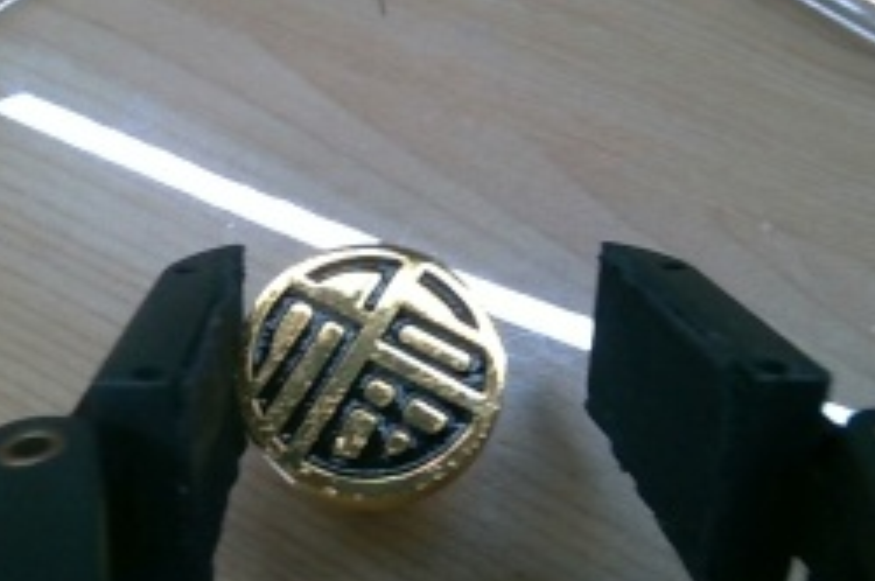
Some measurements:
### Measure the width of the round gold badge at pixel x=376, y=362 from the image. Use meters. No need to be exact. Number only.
0.03

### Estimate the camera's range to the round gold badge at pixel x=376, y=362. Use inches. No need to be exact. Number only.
4

